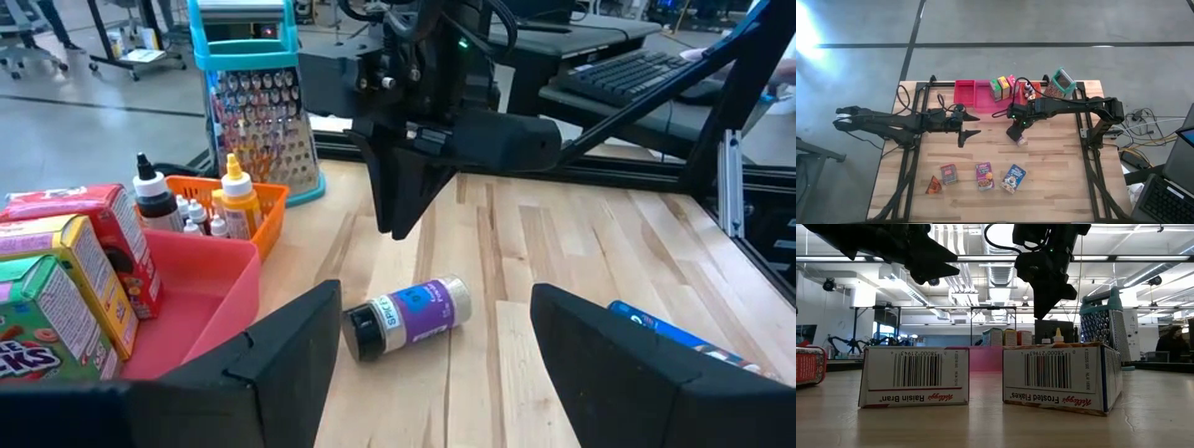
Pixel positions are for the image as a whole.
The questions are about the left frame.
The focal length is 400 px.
Input: what is distance of the surface at column 154, row 118 to the camera
Output: ~308 centimetres
Input: what is distance of the orange bin near column 268, row 198 to the camera
Output: ~48 centimetres
Input: what is distance of the surface at column 726, row 42 to the camera
Output: ~52 centimetres
Input: what is distance of the surface at column 397, row 155 to the camera
Output: ~27 centimetres
Input: what is distance of the surface at column 707, row 189 to the camera
Output: ~60 centimetres
